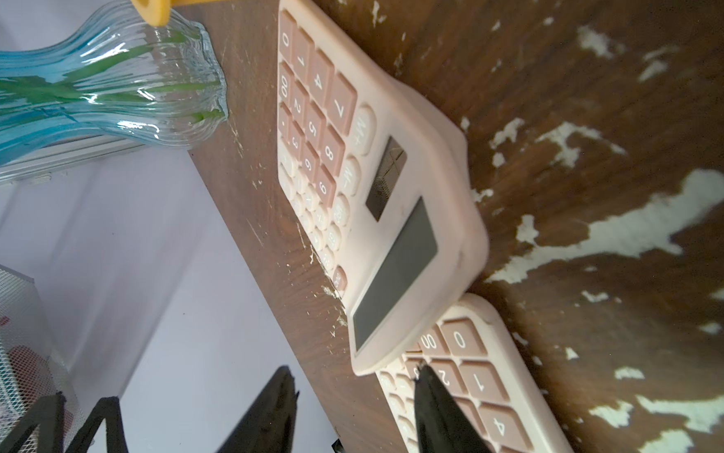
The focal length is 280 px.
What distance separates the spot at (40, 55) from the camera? About 18.7 cm from the camera.
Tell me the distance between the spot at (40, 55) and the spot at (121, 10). I'd say 6.3 cm.
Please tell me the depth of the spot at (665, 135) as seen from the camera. The spot at (665, 135) sits about 6.4 cm away.
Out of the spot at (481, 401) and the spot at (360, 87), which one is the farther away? The spot at (481, 401) is farther.
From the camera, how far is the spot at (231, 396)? 49.7 cm, roughly.
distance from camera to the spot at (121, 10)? The spot at (121, 10) sits about 20.3 cm away.
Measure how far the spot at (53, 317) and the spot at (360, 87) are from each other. Roughly 63.6 cm in a straight line.
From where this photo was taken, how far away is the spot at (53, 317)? 43.2 cm from the camera.
